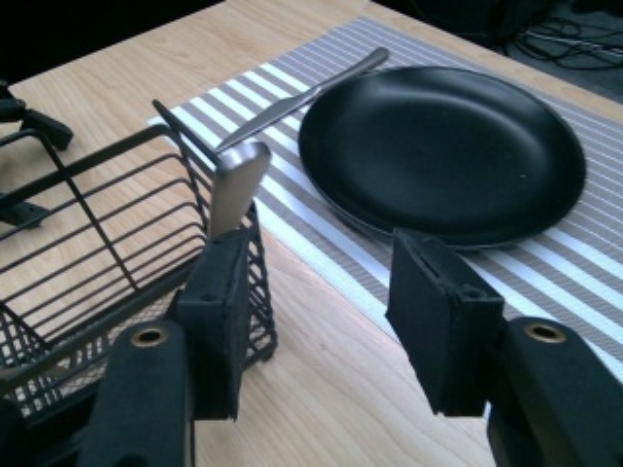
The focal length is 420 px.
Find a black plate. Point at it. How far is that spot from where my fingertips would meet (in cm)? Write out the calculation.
Where the fingertips would meet: pixel (319, 258), depth: about 11.2 cm
Black plate: pixel (442, 156), depth: about 33.9 cm
Ahead = object depth - fingertip depth = 33.9 - 11.2 = 22.7 cm
Right of the fingertips: about 11.7 cm
Down from the fingertips: about -6.8 cm
Total distance = sqrt(ahead^2 + right^2 + down^2) = sqrt(22.7^2 + 11.7^2 + (-6.8)^2) = 26.4 cm
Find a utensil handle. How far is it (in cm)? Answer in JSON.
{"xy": [378, 55], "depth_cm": 44.5}
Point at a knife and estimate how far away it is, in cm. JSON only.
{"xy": [287, 104], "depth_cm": 40.4}
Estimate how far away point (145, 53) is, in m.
0.49
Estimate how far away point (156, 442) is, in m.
0.05
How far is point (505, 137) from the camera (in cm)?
34.7
